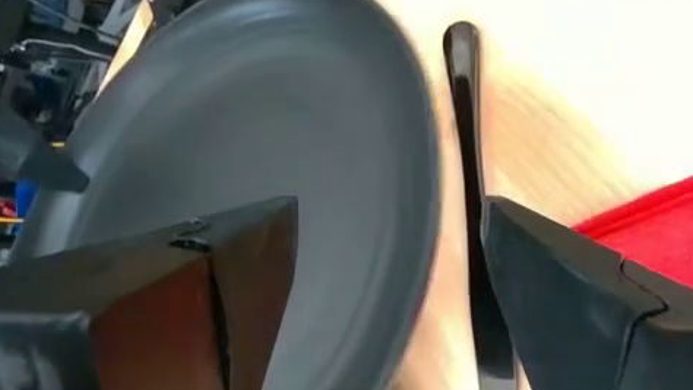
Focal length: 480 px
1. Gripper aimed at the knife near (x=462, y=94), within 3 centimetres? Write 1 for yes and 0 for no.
0
